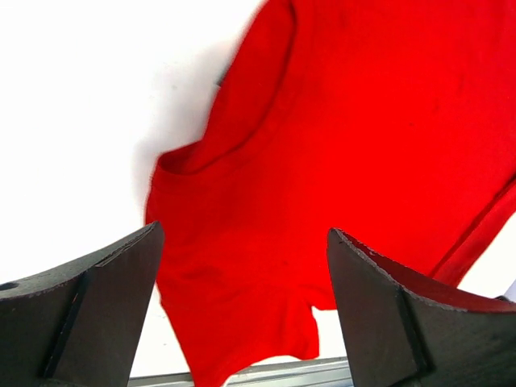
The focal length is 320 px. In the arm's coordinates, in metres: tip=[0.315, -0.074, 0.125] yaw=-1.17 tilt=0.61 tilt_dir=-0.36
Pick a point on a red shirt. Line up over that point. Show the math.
Red shirt: pixel (363, 121)
Where the gripper would land: (188, 162)
Gap right in the image: about 0.167 m
Gap up in the image: about 0.015 m
Image right, in the arm's axes = (cos(yaw), sin(yaw)) = (cos(-1.17), sin(-1.17)) = (0.390, -0.921)
Image up, in the arm's axes = (-sin(yaw), cos(yaw)) = (0.921, 0.390)
Move = gap right * image right + gap up * image up = 0.167 * (0.390, -0.921) + 0.015 * (0.921, 0.390) = (0.079, -0.148) m
Goal = tip + move = (0.315, -0.074) + (0.079, -0.148) = (0.394, -0.222) m
Length of the move = sqrt(0.079^2 + (-0.148)^2) = 0.168 m
Lined up already (within 0.02 m)? 0.168 >= 0.02, so no
